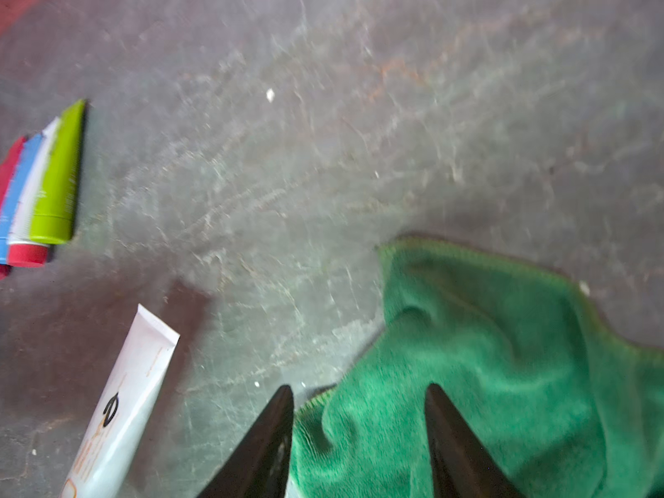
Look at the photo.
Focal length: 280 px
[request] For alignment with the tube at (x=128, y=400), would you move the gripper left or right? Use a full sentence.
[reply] To bring the tool in line with the tube at (x=128, y=400), nudge it left.
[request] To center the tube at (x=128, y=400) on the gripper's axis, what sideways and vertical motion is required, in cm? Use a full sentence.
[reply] The sideways and vertical offset from the gripper's axis to the tube at (x=128, y=400) is 14.9 centimetres left and 7.7 centimetres down.
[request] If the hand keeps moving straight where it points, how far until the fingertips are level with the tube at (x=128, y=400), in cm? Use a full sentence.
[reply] In the pointing direction, the distance still to close between the jaws and the tube at (x=128, y=400) is 5.5 centimetres.
